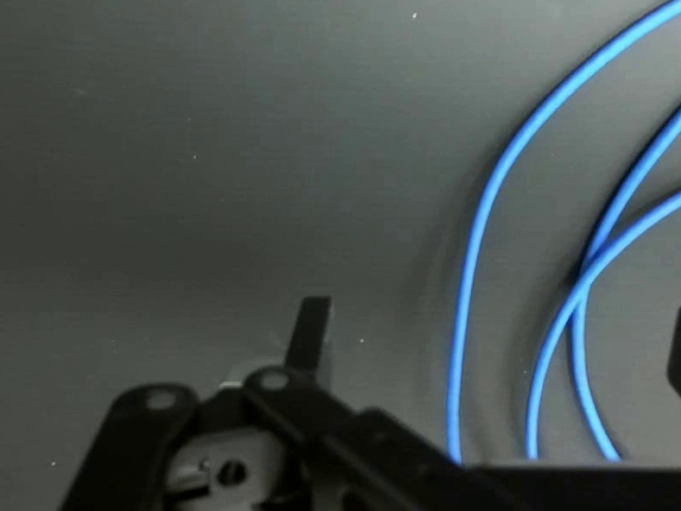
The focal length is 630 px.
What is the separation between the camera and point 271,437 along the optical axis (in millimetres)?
108

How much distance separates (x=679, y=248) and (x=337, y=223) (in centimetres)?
14.9

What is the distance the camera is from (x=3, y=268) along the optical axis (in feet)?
1.018

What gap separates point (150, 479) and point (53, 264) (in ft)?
0.796

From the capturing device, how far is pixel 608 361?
0.943 feet

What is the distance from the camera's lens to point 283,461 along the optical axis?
0.365 feet

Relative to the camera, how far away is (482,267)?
280 mm

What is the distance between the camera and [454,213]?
0.896 feet

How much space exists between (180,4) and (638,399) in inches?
10.54

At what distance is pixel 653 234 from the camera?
26.4 centimetres

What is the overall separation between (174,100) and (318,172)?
0.067m

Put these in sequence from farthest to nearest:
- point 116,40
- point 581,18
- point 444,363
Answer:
point 444,363
point 116,40
point 581,18

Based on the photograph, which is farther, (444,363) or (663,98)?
(444,363)

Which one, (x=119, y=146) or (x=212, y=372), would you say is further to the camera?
(x=212, y=372)

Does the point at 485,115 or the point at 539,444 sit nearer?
the point at 485,115

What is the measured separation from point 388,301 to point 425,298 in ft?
0.055

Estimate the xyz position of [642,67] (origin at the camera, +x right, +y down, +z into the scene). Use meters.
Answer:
(0.119, -0.074, 0.240)

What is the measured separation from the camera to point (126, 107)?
275mm

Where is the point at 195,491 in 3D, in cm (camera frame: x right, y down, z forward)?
(-2.5, 4.1, 11.3)

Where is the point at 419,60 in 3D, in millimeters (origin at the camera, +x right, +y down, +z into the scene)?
(32, -78, 253)

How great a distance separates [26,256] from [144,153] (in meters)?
0.080

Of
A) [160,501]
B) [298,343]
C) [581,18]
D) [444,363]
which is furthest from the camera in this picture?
[444,363]

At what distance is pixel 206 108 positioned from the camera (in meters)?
0.271
